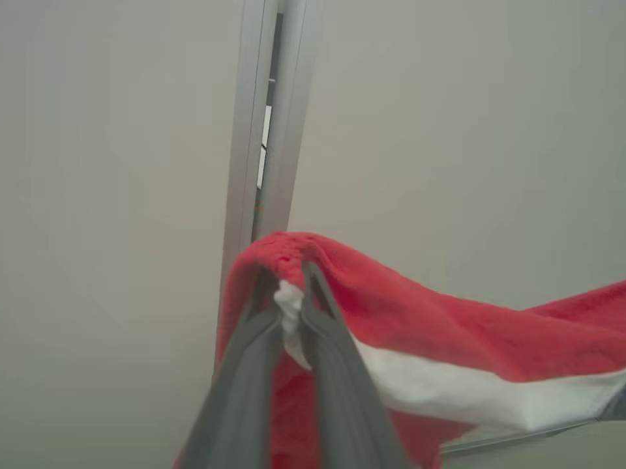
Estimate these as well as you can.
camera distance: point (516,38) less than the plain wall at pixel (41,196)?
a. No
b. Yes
a. No
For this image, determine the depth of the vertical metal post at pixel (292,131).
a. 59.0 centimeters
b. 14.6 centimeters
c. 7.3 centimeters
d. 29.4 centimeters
d. 29.4 centimeters
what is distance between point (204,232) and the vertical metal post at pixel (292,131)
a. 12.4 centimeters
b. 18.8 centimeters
a. 12.4 centimeters
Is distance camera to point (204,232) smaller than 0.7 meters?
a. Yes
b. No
a. Yes
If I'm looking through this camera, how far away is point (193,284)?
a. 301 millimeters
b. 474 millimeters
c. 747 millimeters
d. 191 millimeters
a. 301 millimeters
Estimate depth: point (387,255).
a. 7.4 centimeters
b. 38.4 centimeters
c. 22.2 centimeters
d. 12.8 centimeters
b. 38.4 centimeters
